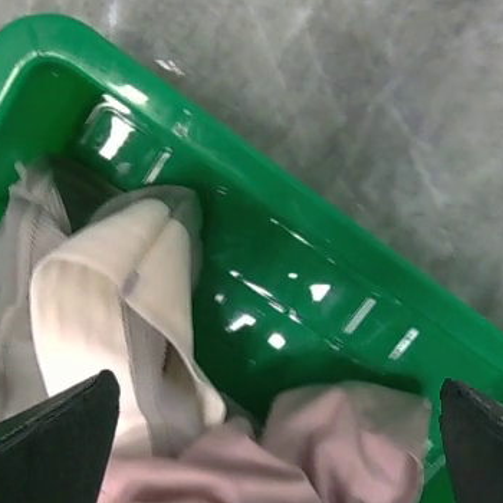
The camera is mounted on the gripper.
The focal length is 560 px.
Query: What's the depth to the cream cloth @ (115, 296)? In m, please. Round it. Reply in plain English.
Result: The cream cloth @ (115, 296) has a depth from the camera of 0.18 metres.
